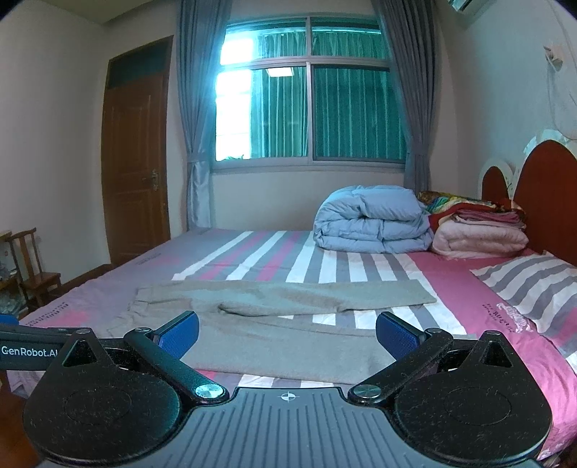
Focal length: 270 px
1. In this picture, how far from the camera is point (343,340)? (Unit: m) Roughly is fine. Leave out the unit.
0.5
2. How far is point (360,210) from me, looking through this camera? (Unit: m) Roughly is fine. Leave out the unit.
1.2
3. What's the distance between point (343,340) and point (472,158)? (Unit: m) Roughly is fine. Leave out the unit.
1.9
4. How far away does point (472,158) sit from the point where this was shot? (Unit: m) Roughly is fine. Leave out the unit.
1.6
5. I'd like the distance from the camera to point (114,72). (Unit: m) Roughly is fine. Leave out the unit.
2.1
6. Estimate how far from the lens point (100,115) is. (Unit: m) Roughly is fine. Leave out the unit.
2.2
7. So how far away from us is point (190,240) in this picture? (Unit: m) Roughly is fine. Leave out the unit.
1.4
